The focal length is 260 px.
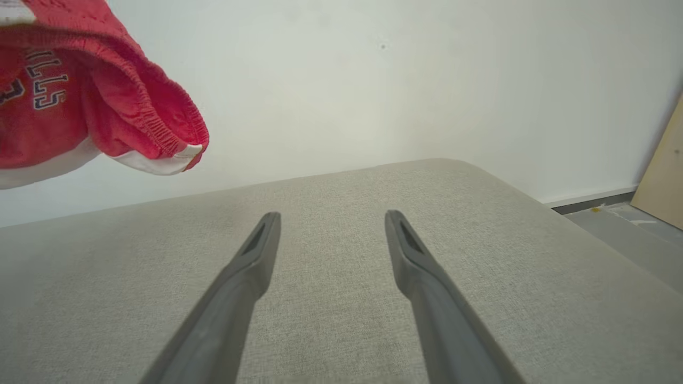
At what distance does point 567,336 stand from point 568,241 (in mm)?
129

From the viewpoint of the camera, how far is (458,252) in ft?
0.872

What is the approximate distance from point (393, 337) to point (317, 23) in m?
0.562

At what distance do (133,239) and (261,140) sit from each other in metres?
0.337

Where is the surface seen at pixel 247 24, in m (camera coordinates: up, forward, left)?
(0.356, 0.485, 0.180)

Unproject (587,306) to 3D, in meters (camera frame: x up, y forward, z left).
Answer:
(-0.077, 0.204, -0.199)

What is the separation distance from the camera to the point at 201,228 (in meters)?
0.333

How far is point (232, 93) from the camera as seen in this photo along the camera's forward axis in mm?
535

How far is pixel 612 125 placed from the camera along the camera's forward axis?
27.21 inches

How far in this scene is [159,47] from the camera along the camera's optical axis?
0.479m

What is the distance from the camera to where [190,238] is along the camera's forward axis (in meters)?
0.314

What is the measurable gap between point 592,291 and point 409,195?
0.217 m

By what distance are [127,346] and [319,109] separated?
20.37 inches

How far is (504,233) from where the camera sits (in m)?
0.287

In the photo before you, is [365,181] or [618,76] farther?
[618,76]

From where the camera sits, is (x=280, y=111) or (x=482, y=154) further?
(x=482, y=154)

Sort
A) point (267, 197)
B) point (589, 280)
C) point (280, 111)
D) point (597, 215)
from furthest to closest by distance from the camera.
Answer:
point (597, 215), point (280, 111), point (267, 197), point (589, 280)

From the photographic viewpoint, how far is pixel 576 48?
0.586 metres

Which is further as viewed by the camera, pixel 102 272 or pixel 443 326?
pixel 102 272

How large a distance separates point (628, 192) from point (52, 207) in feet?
5.362

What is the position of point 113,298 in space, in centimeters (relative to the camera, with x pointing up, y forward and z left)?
(-8.3, 24.1, 21.9)

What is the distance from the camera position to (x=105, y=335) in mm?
210

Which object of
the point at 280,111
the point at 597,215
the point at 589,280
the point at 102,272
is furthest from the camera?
the point at 597,215
